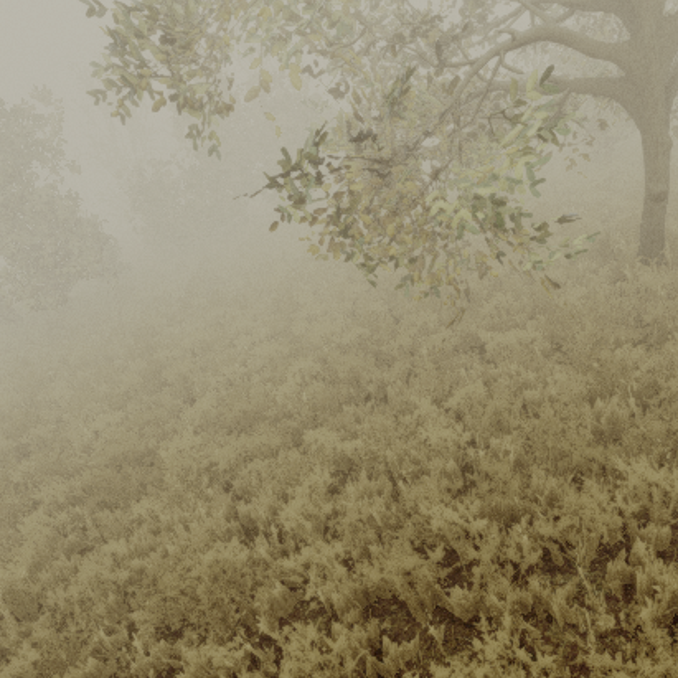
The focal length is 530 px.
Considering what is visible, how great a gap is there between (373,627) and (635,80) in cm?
800

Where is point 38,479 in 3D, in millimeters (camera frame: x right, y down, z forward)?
(-4413, 2127, 8169)

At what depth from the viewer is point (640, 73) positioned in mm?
7452

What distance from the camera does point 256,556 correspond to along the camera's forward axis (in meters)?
5.08

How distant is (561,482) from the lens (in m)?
4.59

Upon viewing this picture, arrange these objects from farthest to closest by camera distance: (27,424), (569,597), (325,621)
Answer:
(27,424)
(325,621)
(569,597)

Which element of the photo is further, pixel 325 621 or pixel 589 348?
pixel 589 348

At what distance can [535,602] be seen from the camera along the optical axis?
151 inches

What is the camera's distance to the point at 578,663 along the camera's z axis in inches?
130

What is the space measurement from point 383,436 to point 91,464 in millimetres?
4927

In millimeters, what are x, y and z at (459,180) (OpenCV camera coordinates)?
(1285, -1633, 5621)

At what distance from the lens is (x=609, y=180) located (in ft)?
48.2

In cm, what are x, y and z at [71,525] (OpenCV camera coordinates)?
(-331, 237, 679)

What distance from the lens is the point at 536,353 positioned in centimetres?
706

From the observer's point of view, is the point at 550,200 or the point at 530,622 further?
the point at 550,200

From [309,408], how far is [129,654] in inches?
149

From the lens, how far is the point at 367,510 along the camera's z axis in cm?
508

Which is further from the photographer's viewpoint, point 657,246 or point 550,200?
point 550,200

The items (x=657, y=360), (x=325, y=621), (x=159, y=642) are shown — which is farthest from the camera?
(x=657, y=360)

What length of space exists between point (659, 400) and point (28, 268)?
59.6 ft

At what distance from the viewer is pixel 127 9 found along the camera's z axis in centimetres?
608

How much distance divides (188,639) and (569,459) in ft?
13.2

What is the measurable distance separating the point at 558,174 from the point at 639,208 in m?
6.05
